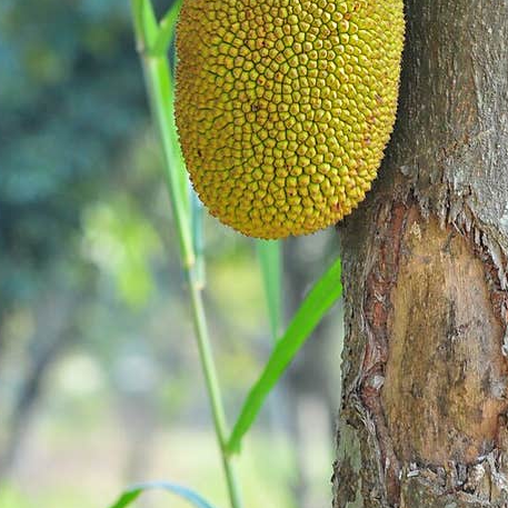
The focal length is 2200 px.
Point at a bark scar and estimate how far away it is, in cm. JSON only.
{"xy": [438, 359], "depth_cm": 114.9}
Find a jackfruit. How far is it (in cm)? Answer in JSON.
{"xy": [287, 45], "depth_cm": 113.1}
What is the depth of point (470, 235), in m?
1.15
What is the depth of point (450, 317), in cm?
115.4
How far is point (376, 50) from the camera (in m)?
1.14
